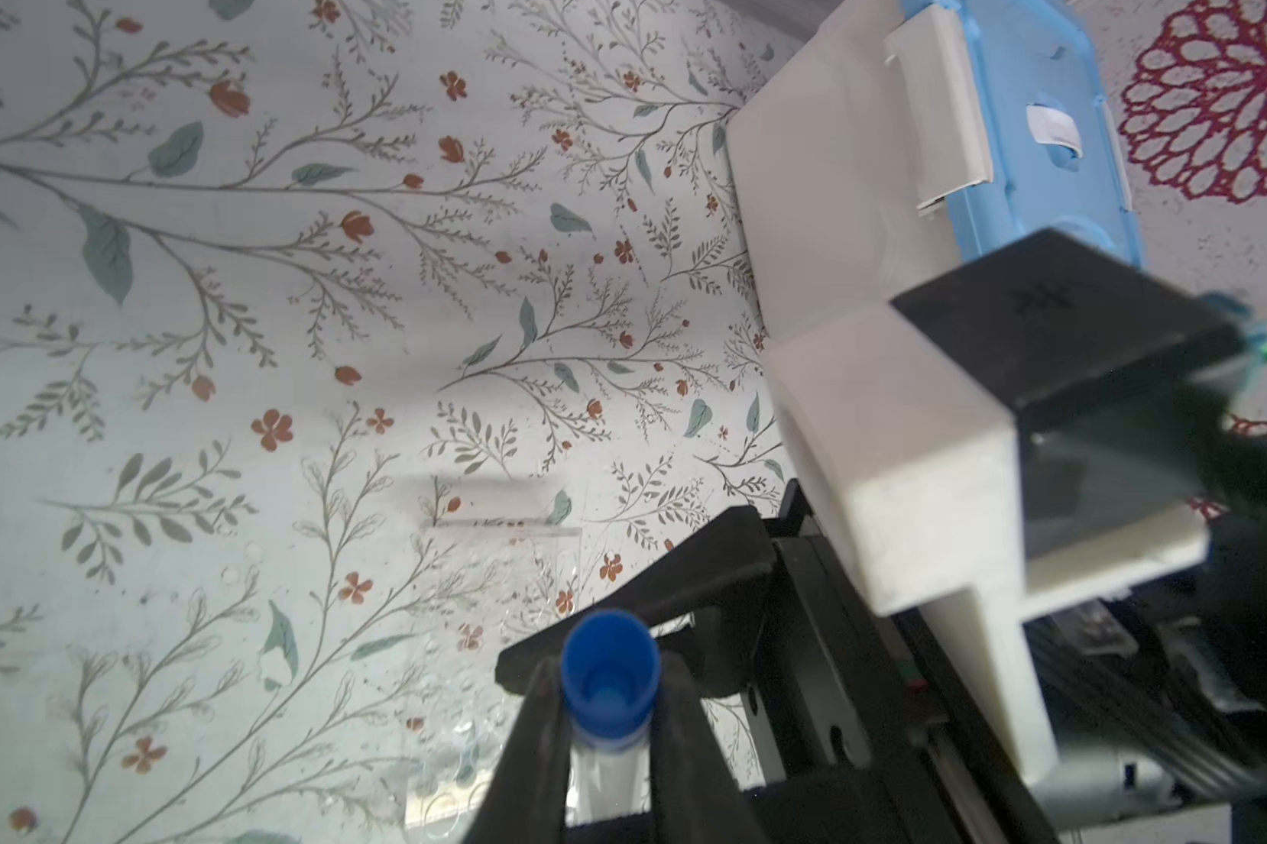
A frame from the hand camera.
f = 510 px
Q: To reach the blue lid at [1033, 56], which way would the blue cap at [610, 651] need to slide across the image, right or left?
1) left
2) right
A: 2
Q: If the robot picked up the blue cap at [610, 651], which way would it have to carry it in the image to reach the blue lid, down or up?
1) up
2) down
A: 1
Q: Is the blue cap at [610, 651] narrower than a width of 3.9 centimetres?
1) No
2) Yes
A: 2
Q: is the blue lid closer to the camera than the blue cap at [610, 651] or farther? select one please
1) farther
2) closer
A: 1
